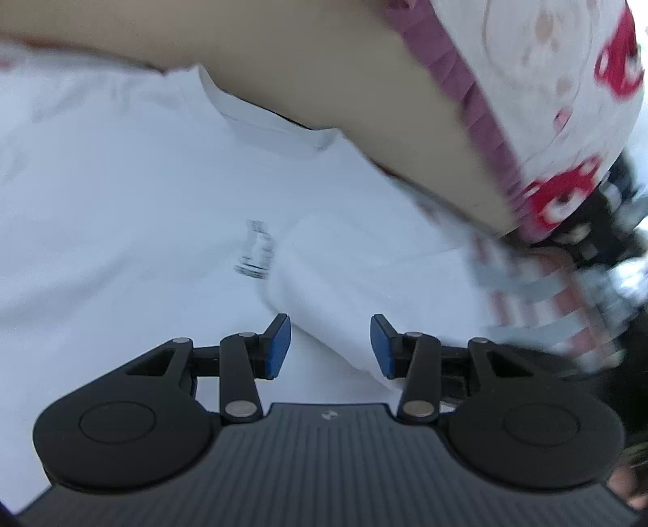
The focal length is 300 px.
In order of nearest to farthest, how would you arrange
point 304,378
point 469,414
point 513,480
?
point 513,480
point 469,414
point 304,378

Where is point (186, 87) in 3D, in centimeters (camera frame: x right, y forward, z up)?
(-14.7, 25.3, 17.6)

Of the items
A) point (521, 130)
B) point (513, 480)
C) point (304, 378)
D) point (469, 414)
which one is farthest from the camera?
point (521, 130)

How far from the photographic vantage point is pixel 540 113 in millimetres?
302

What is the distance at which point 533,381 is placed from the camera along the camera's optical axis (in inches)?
2.50

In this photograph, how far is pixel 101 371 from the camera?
13.7 cm

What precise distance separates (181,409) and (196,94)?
30.6 centimetres

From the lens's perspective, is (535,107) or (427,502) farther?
(535,107)

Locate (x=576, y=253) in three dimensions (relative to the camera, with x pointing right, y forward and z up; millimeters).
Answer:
(698, 649, 13)

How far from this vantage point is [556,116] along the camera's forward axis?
30.4 centimetres

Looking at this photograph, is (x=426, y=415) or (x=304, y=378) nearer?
(x=426, y=415)

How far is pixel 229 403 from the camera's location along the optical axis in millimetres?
63

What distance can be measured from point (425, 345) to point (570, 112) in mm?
448

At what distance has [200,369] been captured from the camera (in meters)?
0.091

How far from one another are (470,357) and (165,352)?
3.90 inches

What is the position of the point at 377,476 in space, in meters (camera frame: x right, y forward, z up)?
(0.008, 0.043, -0.038)

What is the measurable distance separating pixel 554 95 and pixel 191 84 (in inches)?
17.69

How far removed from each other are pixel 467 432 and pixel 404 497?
0.071 feet

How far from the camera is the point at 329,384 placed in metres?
0.231

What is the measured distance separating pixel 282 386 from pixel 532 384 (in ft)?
0.599

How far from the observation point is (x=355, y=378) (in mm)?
248

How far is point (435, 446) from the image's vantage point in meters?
0.049

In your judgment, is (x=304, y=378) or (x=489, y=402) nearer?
(x=489, y=402)
